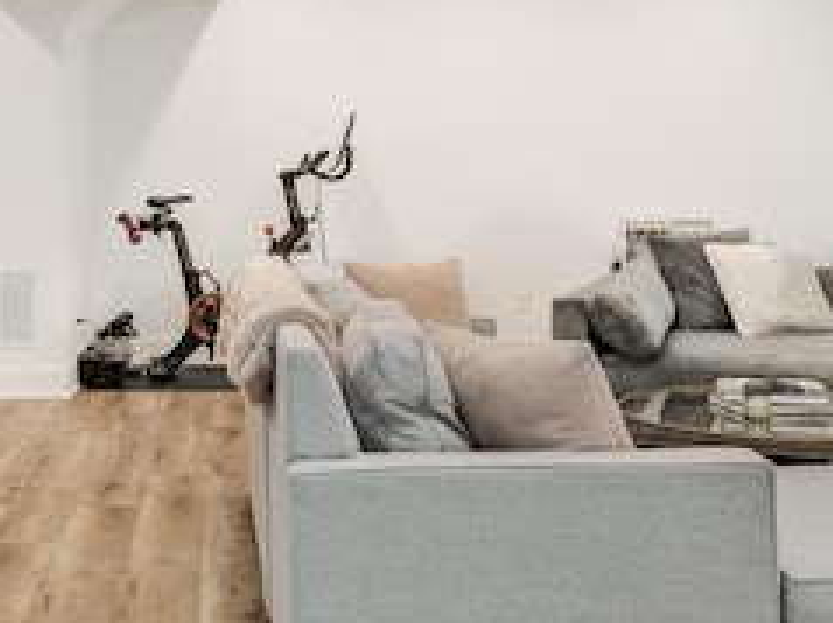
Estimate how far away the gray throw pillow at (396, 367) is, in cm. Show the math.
Opposite edges: (368, 300), (421, 452)
Real span ≈ 32.6 cm
Apparent span = √((421 - 368)² + (452 - 300)²) = 161 px
Focal length ≈ 1250 px
Depth = focal length · real span / apparent span = 1250 · 32.6 / 161 = 253.1 cm
